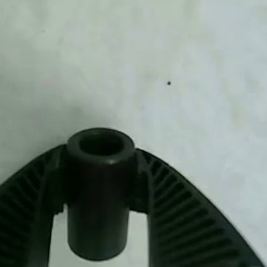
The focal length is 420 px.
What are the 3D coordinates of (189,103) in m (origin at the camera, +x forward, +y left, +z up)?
(0.134, -0.018, 0.010)

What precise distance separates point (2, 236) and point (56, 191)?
0.084ft

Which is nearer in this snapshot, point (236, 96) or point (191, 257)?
point (191, 257)

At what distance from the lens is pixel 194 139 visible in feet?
0.448

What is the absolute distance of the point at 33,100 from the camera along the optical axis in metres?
0.126

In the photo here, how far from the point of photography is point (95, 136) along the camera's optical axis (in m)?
0.124

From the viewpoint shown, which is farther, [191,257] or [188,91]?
[188,91]

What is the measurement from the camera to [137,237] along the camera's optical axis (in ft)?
0.469

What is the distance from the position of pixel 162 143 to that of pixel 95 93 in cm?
2.7

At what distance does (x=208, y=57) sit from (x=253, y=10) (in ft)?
0.066

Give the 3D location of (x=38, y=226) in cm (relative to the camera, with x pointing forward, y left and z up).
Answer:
(9.7, 2.2, -2.1)

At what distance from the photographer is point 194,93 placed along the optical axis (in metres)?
0.133

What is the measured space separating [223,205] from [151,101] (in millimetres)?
43

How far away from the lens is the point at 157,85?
131mm

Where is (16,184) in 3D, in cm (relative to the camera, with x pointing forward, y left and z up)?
(10.9, 3.1, -1.3)

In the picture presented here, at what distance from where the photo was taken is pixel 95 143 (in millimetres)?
125

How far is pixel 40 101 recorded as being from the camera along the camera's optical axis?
0.126 meters

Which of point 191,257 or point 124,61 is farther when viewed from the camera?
point 124,61

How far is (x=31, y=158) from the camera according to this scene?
13.0cm

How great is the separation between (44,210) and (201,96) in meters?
0.061

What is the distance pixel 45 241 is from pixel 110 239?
2.5 cm
